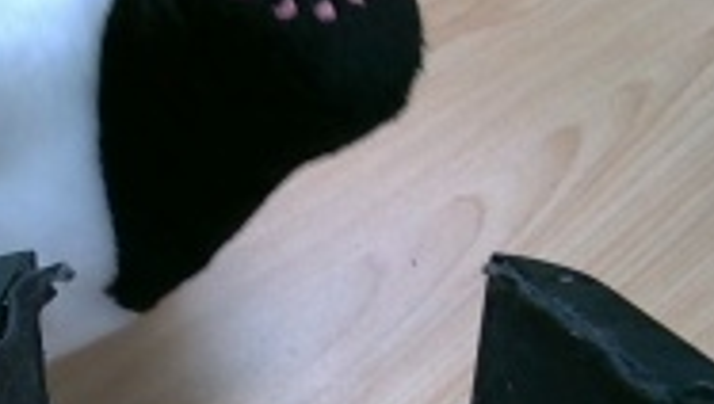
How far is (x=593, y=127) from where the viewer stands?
0.302 meters

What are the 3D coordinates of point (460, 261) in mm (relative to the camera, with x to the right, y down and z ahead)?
(29, 18, 256)

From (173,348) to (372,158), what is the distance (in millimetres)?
92

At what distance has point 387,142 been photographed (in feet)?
0.902

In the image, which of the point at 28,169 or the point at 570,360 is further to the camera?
the point at 28,169

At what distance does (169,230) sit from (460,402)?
111 mm

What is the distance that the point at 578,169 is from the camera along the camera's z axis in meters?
0.289

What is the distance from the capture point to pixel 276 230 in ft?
0.805

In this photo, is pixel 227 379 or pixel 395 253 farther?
pixel 395 253

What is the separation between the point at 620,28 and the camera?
334mm

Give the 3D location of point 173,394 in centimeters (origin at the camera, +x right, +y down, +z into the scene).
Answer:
(-4.7, 5.0, 20.8)

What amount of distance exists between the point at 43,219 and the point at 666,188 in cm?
21.6

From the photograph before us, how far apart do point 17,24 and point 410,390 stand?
14.5 cm

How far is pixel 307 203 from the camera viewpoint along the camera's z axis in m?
0.253

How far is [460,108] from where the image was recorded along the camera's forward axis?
29.1 cm

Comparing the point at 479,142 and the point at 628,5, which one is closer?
the point at 479,142

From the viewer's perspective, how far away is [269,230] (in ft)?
0.803
